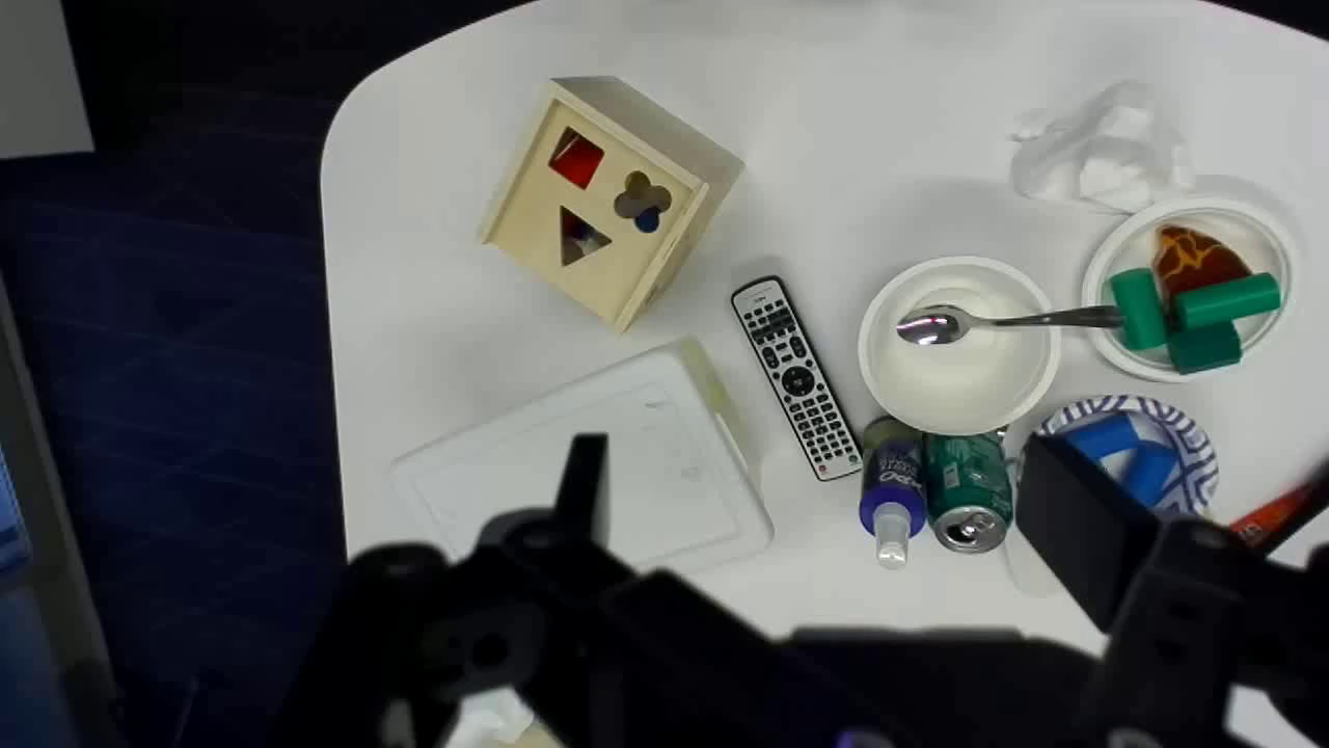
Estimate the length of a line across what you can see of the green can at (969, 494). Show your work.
True size ~ 9.1 cm
Opposite edges: (966, 436), (973, 551)
Size in the image = sqrt((973 - 966)**2 + (551 - 436)**2) = 115 px
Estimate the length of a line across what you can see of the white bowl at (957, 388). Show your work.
True size ~ 15.1 cm
Opposite edges: (859, 345), (1059, 345)
Size in the image = 1059 - 859 = 200 px
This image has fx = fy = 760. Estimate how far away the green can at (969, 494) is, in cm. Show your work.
Distance = focal length * true size / size in the image = 760 * 9.1 / 115 = 60.1 cm
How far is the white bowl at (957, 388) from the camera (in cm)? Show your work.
Distance = focal length * true size / size in the image = 760 * 15.1 / 200 = 57.4 cm
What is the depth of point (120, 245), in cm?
172.1
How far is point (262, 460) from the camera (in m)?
1.842
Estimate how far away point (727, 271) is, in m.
0.695
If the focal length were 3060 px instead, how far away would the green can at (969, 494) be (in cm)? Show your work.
Distance = focal length * true size / size in the image = 3060 * 9.1 / 115 = 242.1 cm
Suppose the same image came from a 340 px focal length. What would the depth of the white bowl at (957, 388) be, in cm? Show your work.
Distance = focal length * true size / size in the image = 340 * 15.1 / 200 = 25.7 cm
